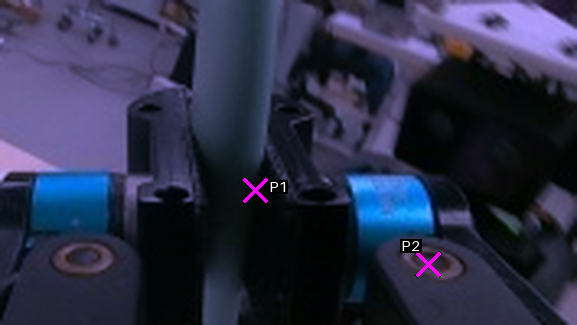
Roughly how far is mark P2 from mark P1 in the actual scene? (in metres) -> 0.026 meters
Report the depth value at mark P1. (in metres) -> 0.093 meters
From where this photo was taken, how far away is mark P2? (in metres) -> 0.074 meters
